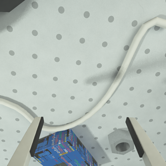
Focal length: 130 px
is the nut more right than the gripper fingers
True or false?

true

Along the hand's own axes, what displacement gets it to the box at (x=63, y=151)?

left by 26 mm, down by 79 mm, forward by 18 mm

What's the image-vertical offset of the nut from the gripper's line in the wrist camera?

down by 66 mm

